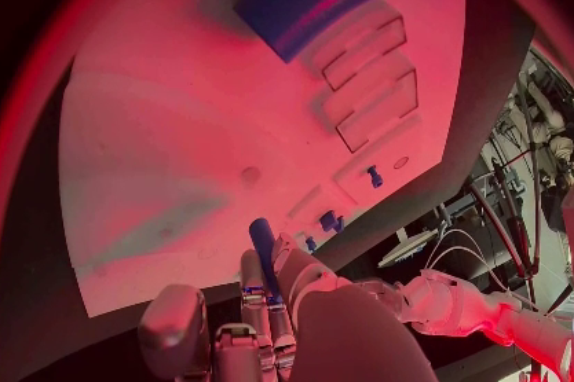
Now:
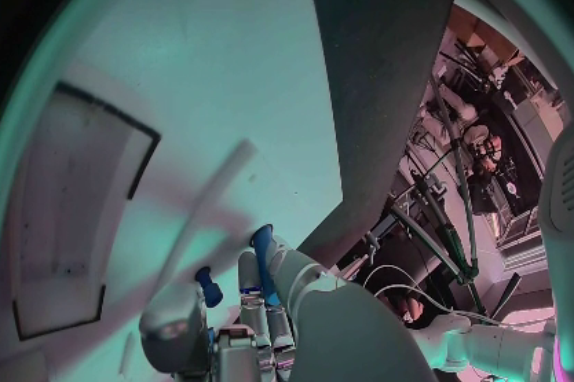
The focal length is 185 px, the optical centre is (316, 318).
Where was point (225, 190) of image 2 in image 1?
[405, 131]
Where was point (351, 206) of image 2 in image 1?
[443, 171]
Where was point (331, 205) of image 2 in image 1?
[433, 164]
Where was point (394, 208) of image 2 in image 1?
[473, 186]
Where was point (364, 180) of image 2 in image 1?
[456, 154]
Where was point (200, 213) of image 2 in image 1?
[391, 137]
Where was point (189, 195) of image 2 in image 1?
[392, 126]
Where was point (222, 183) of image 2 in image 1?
[405, 128]
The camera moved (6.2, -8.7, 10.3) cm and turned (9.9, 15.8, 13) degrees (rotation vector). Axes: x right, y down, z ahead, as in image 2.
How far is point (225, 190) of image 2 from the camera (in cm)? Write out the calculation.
Match in image 1: (405, 131)
Lens distortion: too large to triangulate
Depth ≈ 8.1 cm
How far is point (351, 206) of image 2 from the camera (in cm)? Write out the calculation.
Match in image 1: (443, 171)
Lens distortion: too large to triangulate
Depth ≈ 28.1 cm
